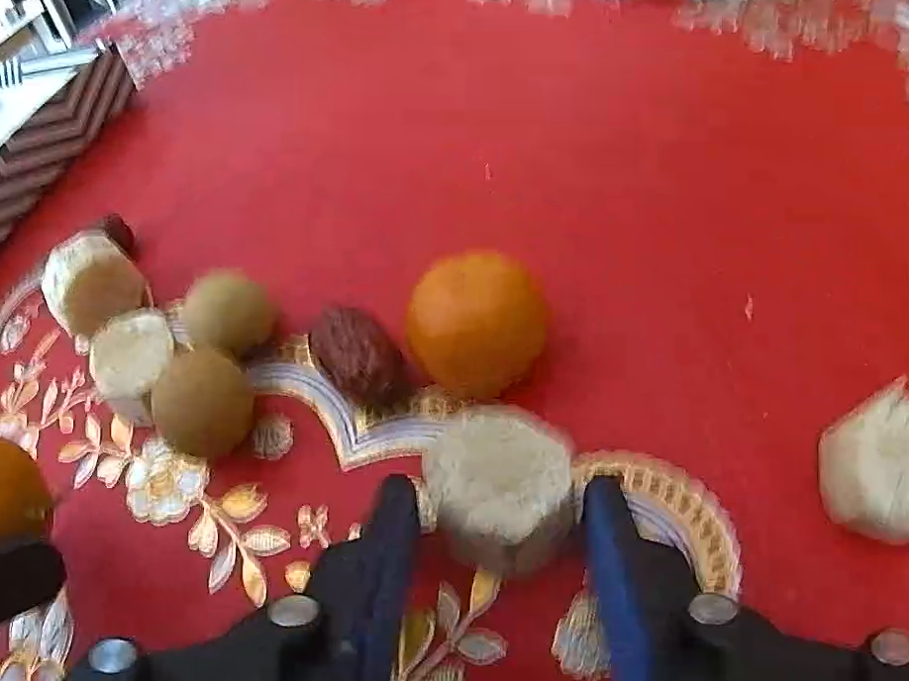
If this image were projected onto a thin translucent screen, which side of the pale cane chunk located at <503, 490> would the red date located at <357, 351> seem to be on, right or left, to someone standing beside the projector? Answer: Left.
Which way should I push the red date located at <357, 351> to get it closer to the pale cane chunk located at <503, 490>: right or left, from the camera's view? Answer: Right.
